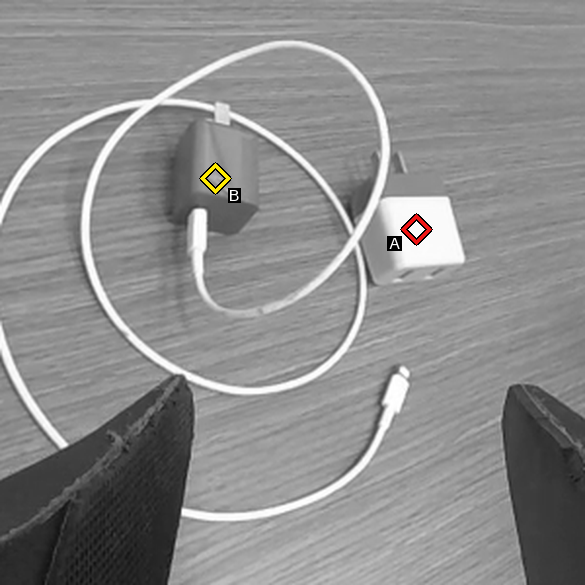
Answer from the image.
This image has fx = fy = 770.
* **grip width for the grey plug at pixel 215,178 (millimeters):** 32
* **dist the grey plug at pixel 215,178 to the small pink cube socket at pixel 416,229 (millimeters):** 92
